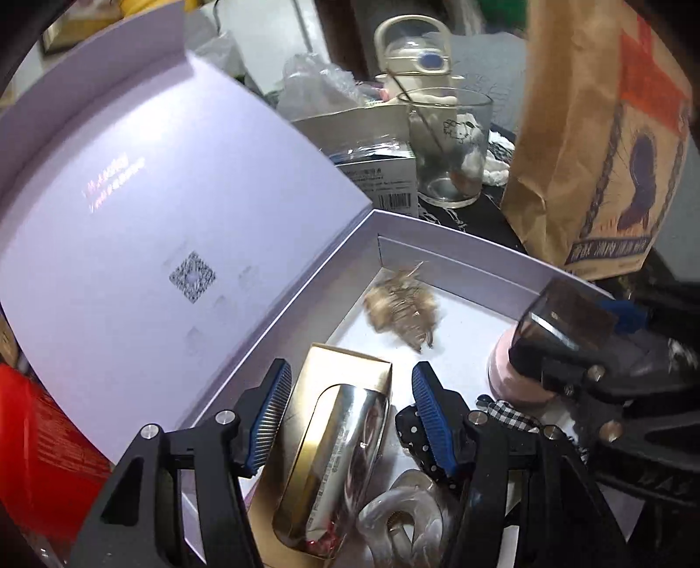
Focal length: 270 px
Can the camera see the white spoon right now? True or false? false
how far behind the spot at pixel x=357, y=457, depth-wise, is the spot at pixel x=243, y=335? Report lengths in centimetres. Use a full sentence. In this image, the spot at pixel x=243, y=335 is behind the spot at pixel x=357, y=457 by roughly 3.2 centimeters.
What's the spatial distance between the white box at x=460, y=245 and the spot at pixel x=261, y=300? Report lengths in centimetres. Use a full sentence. The Euclidean distance from the white box at x=460, y=245 to the spot at pixel x=261, y=300 measures 11.6 centimeters.
